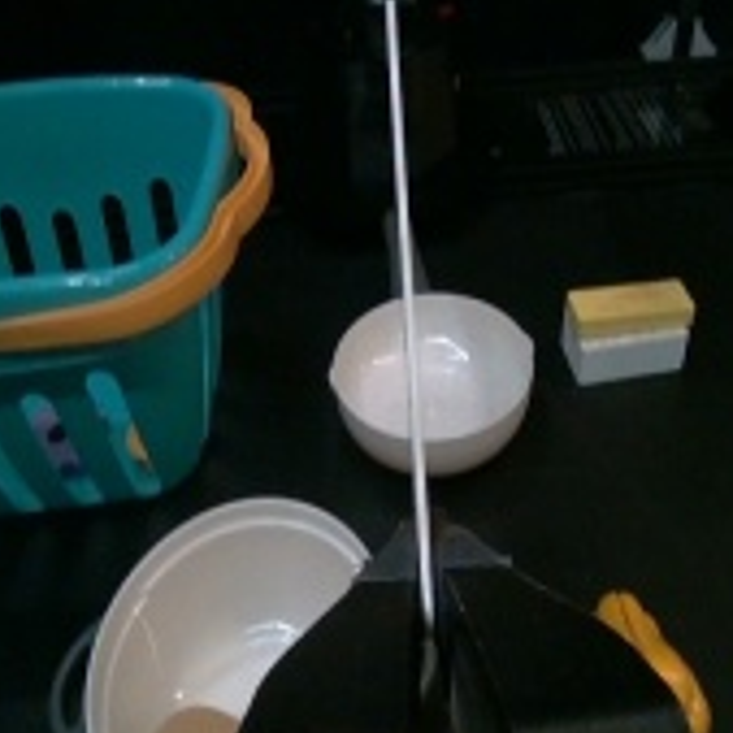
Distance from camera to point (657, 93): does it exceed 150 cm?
nope
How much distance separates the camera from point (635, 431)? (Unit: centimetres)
about 37.4 cm
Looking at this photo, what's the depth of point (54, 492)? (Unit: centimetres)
about 34.4 cm
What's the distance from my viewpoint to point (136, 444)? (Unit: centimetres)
about 33.2 cm
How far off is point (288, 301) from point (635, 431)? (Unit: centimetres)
about 23.5 cm
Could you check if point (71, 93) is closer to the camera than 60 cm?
yep
